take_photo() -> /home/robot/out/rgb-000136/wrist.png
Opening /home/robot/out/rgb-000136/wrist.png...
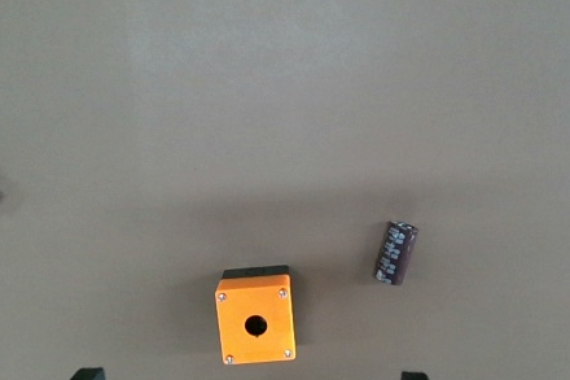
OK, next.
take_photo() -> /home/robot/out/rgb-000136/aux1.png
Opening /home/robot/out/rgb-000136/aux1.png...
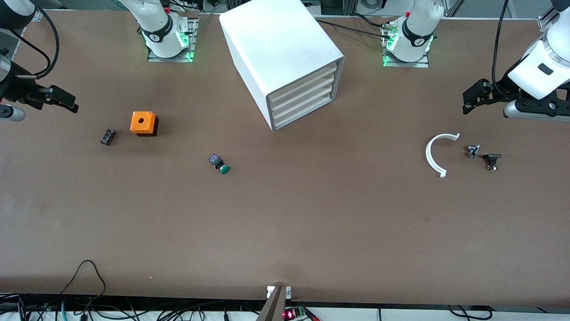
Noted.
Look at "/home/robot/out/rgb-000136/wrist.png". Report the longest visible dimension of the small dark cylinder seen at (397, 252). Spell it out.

seven centimetres

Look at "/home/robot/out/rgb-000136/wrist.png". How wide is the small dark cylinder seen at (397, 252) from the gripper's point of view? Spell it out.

three centimetres

